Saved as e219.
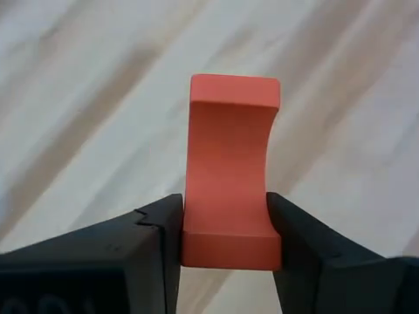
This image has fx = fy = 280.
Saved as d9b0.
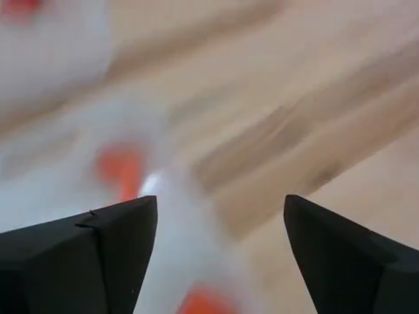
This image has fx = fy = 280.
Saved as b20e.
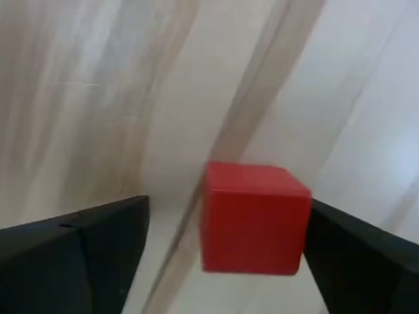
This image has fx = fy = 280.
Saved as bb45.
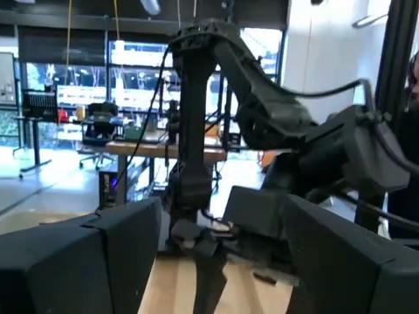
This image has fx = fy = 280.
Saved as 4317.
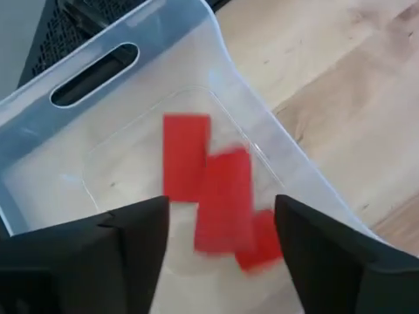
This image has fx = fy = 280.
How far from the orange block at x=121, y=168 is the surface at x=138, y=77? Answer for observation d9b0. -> 9.6 centimetres
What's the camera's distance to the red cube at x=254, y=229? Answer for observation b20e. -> 9.2 centimetres
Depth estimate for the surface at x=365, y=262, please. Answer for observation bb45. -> 6.2 centimetres
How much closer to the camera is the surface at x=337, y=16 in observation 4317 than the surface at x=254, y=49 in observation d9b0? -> 9.4 centimetres
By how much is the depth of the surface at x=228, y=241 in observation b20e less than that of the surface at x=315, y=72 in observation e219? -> 17.1 centimetres
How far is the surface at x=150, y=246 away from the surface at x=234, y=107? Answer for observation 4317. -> 15.7 centimetres
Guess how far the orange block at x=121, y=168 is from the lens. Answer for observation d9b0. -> 24.4 centimetres
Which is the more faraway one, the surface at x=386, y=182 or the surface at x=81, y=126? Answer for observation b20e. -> the surface at x=386, y=182
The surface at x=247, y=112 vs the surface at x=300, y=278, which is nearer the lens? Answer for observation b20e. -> the surface at x=247, y=112
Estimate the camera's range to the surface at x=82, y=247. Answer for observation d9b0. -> 5.9 centimetres
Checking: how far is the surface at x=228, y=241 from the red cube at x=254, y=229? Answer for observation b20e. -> 1.0 centimetres
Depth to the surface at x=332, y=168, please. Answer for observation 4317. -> 20.1 centimetres
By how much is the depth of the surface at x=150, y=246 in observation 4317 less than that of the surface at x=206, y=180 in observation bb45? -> 44.3 centimetres
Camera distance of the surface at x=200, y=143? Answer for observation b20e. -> 11.6 centimetres
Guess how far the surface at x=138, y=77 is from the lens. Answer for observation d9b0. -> 28.0 centimetres
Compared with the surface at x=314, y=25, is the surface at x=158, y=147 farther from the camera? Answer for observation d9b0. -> no
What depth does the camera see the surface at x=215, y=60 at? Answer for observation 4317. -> 22.7 centimetres
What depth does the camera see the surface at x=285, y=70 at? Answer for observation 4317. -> 22.0 centimetres
